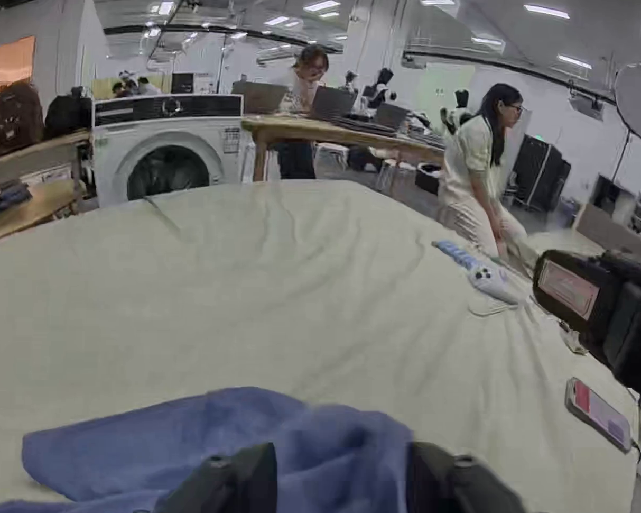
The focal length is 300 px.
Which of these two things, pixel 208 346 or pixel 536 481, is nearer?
pixel 536 481

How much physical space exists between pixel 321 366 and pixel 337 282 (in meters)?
0.146

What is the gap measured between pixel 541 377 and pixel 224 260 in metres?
0.486

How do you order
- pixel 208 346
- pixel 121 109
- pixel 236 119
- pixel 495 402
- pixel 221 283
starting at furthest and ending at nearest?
pixel 236 119 → pixel 121 109 → pixel 221 283 → pixel 208 346 → pixel 495 402

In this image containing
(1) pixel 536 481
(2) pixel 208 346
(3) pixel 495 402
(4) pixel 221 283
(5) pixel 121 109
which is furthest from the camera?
(5) pixel 121 109

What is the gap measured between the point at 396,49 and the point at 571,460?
14.937 feet

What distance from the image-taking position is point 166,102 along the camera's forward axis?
0.935m

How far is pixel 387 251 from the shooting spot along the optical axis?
0.494 m

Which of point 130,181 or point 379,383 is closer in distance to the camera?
point 379,383

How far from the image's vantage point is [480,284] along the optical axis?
1.410 feet

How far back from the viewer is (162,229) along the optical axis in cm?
57.9

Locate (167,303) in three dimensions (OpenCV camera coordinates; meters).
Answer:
(-0.217, 0.059, 0.388)

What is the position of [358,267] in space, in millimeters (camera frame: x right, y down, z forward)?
(56, 17, 452)

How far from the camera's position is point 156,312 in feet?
1.225

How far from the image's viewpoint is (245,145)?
118.3 centimetres

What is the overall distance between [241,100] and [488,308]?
3.716ft

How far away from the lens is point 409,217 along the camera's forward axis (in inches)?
24.06

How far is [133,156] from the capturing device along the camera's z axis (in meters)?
0.950

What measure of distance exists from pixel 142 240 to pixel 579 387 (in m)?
0.770

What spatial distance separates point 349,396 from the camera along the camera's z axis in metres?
0.274

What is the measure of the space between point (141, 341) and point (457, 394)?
1.250 ft

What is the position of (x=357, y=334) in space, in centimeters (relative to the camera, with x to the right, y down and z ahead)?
(4.3, 9.1, 34.3)

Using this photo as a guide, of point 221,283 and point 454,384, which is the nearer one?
point 454,384
